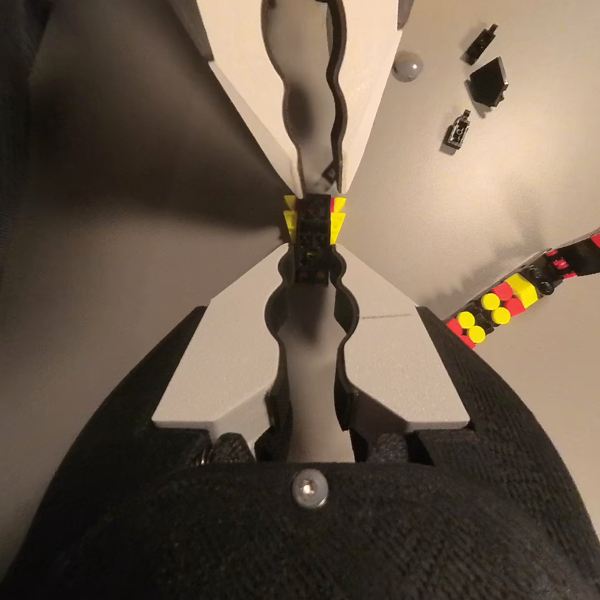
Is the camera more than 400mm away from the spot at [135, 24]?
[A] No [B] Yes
[A]
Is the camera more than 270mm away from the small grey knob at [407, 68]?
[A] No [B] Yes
[A]
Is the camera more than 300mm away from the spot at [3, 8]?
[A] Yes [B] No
[B]
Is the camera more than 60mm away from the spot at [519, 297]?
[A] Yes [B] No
[A]
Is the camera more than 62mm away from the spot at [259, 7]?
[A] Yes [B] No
[A]
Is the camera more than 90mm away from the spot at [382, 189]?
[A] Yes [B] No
[A]
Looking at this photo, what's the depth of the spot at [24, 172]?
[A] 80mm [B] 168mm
[B]
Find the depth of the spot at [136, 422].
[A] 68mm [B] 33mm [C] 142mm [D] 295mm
[A]
